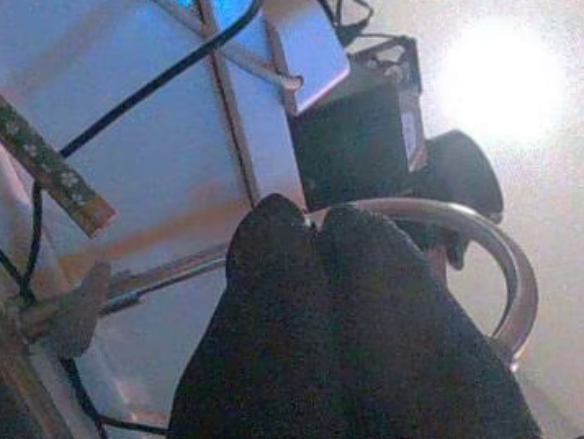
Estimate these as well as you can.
Estimate how far from the lens pixel [316, 53] is. In centimetres, please.
43.8 centimeters

Check if pixel [431, 407] is closer to camera than pixel [40, 287].
Yep

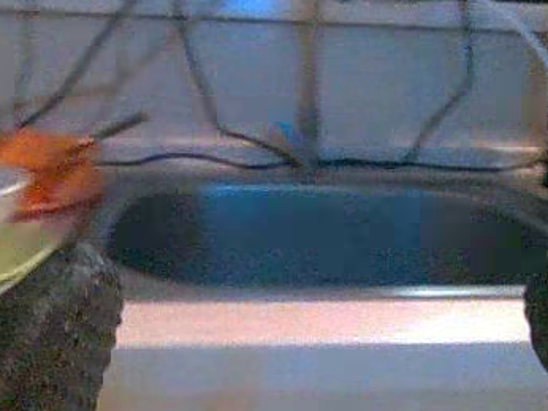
Estimate how far from the lens pixel [79, 372] is. In centimetres, please.
8.4 centimeters

Check if pixel [24, 383] is closer to camera than pixel [64, 86].
Yep

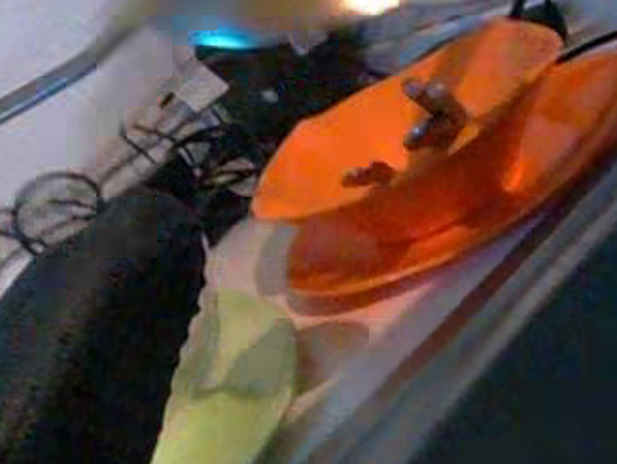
Estimate how far from the lens pixel [428, 252] is. In centimetres, please.
36.1 centimeters

Check if pixel [315, 245] is closer to camera than pixel [341, 205].
Nope

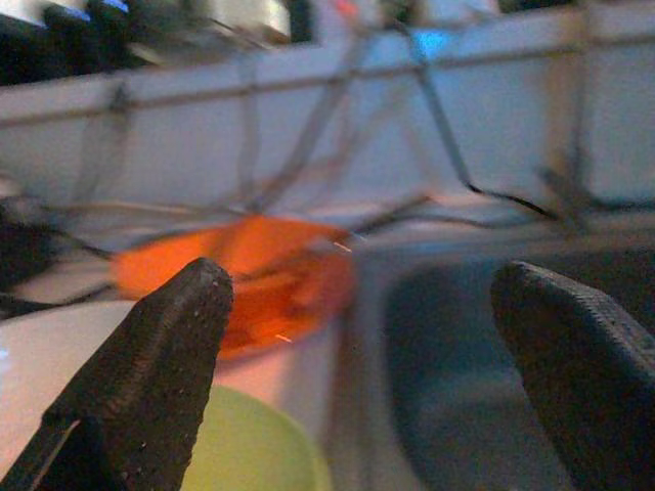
Estimate how far from the lens pixel [143, 51] is. In centimetres, please.
44.9 centimeters

Check if pixel [537, 378] is closer to camera than pixel [242, 173].
Yep

